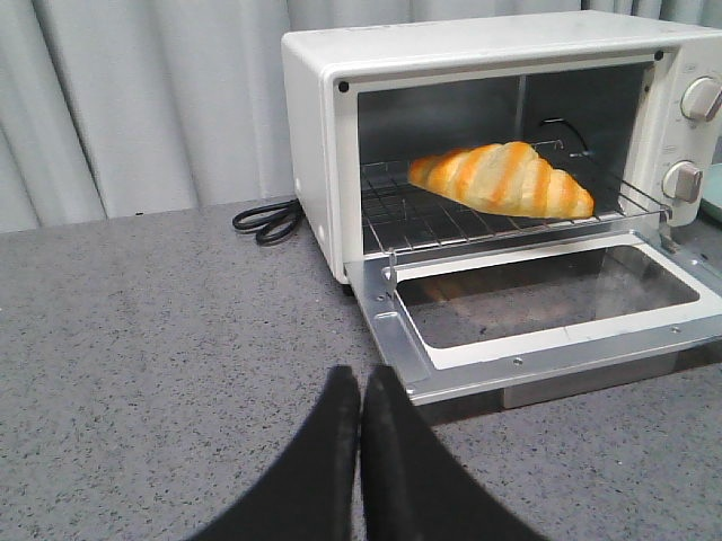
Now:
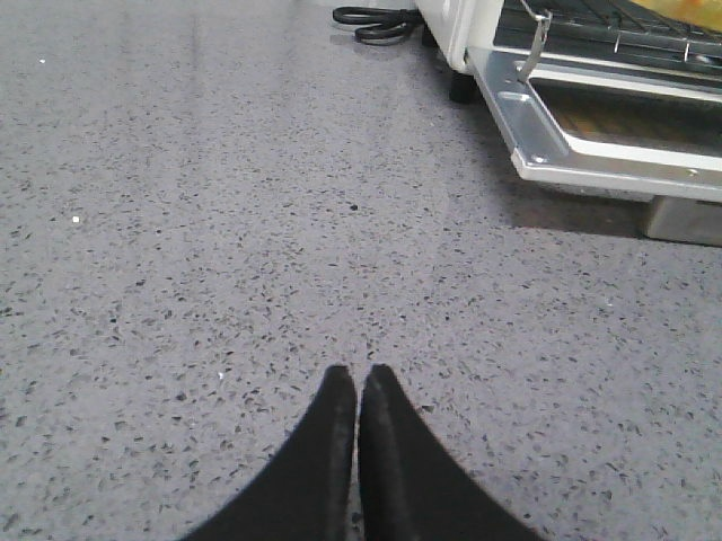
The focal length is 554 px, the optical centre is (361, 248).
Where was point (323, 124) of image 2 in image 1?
[249, 365]
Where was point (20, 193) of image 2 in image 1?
[34, 540]
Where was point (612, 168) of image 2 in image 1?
[462, 378]
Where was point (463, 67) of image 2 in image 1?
[344, 279]
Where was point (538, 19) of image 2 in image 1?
[388, 257]
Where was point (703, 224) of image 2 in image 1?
[538, 392]
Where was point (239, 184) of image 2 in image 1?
[197, 464]
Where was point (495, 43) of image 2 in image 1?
[365, 255]
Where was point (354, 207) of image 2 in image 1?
hidden
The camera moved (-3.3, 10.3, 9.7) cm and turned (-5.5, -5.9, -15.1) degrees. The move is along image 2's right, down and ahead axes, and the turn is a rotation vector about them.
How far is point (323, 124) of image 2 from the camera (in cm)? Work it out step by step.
In image 1: (249, 365)
Lens distortion: small
Corrected for the turn = (249, 365) rotated by (5.5, 5.9, 15.1) degrees = (289, 285)
Shift in y = 285 - 124 = 161 px
Pixels from centre = 285 - 248 = 37 px
Depth = (focal length * move down - pixels from centre * move ahead) / shift = (554 * 10.3 - 37 * 9.7) / 161 = (5706.2 - 358.9) / 161 = 5347.3 / 161 = 33.2 cm
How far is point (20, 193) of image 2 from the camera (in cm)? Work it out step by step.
In image 1: (34, 540)
Lens distortion: small
Corrected for the turn = (34, 540) rotated by (5.5, 5.9, 15.1) degrees = (65, 384)
Shift in y = 384 - 193 = 191 px
Pixels from centre = 384 - 248 = 136 px
Depth = (focal length * move down - pixels from centre * move ahead) / shift = (554 * 10.3 - 136 * 9.7) / 191 = (5706.2 - 1319.2) / 191 = 4387 / 191 = 23.0 cm
